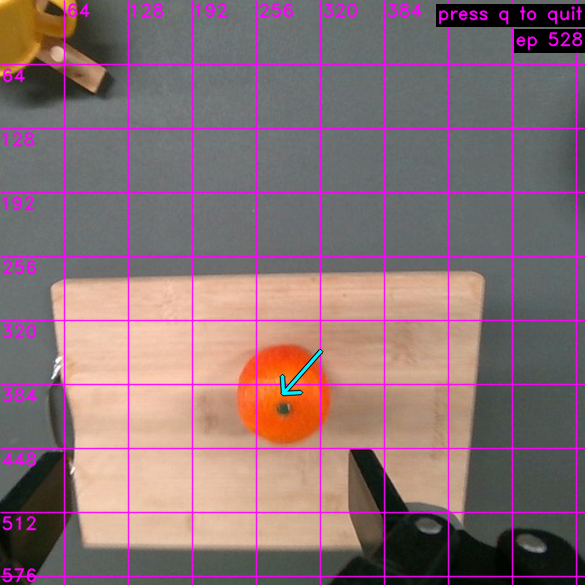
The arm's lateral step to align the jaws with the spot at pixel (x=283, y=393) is 39 mm right.
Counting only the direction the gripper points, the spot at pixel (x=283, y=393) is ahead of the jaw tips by 160 mm.
